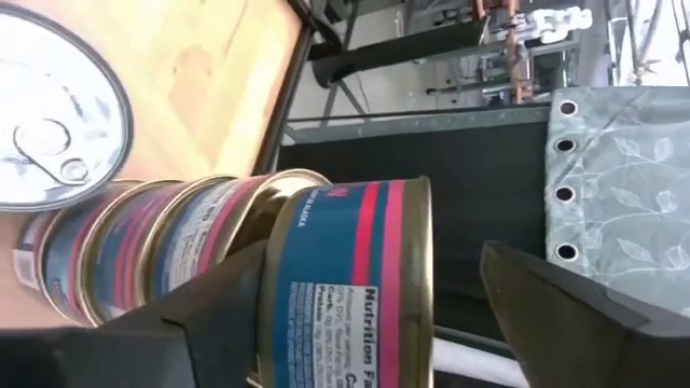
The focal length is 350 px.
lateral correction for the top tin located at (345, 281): Left by 0.011 meters
